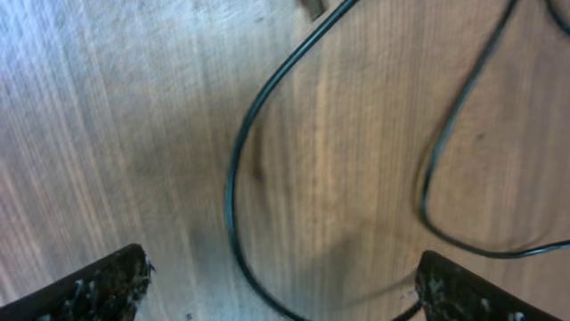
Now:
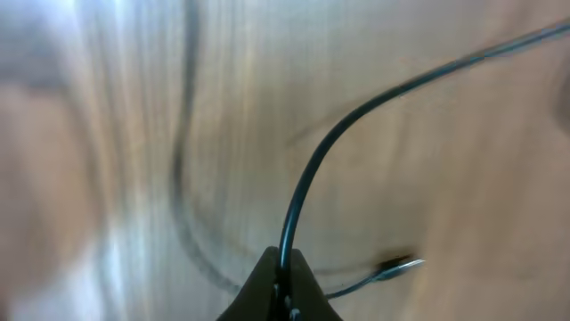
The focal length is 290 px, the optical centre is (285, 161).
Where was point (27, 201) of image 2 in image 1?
out of view
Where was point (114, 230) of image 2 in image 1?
out of view
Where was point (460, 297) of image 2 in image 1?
out of view
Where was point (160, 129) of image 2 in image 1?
out of view
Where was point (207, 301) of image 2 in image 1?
out of view
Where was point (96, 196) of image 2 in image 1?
out of view
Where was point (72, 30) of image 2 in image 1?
out of view
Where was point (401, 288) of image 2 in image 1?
out of view
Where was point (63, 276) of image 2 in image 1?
out of view
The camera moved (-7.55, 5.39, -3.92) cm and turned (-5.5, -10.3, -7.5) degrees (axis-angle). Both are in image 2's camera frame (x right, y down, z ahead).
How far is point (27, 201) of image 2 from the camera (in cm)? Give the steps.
In image 1: out of view, so can't triangulate
Depth ≈ 20.0 cm
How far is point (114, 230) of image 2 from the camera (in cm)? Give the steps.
In image 1: out of view, so can't triangulate
Depth ≈ 20.8 cm
